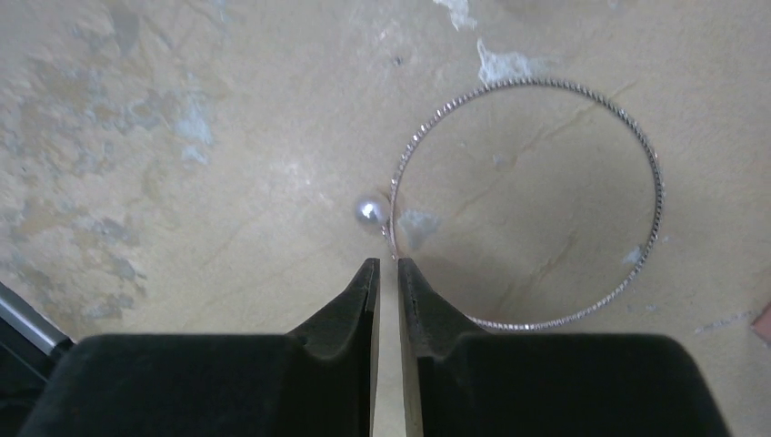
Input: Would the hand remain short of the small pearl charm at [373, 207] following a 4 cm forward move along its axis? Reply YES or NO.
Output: NO
